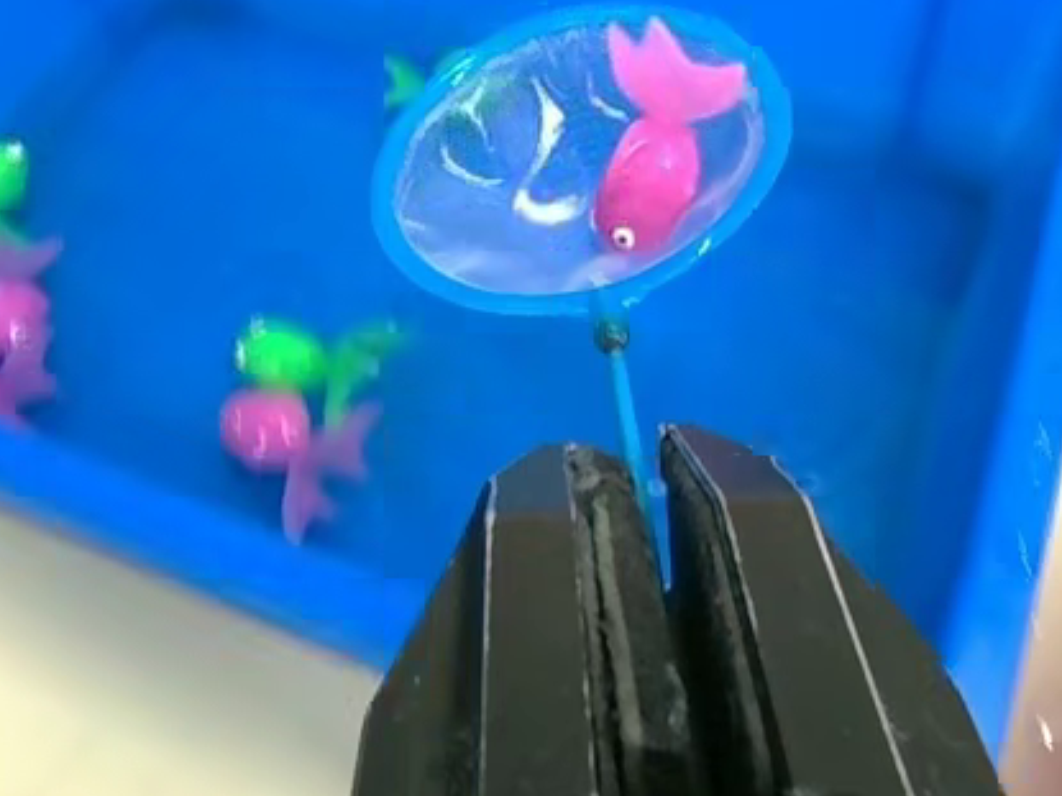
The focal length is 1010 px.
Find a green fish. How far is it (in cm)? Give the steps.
Pixel: (277, 354)
Endpoints: (238, 370), (376, 375)
Apparent span = √((376 − 238)² + (375 − 370)²) = 138 px
True span ≈ 3.3 cm
Depth = focal length × true span ÷ apparent span = 1010 × 3.3 ÷ 138 = 24.2 cm
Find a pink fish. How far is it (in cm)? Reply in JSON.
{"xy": [653, 180], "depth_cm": 17.7}
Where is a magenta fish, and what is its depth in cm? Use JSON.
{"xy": [3, 295], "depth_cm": 26.6}
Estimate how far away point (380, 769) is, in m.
0.060
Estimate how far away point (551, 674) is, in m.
0.061
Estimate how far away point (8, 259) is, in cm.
27.8
